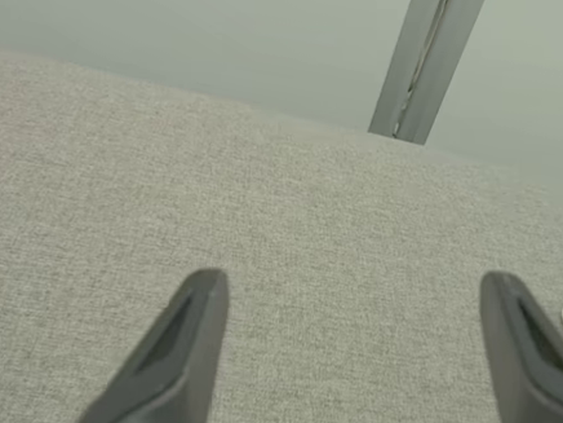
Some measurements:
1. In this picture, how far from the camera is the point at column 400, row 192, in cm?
Maybe 37.1 centimeters.
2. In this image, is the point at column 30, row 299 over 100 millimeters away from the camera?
yes
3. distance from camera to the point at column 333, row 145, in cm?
41.2 centimeters.
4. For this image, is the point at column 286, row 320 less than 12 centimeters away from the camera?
no
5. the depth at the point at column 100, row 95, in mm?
About 397 millimeters.
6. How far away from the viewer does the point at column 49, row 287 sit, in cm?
Approximately 24.2 centimeters.
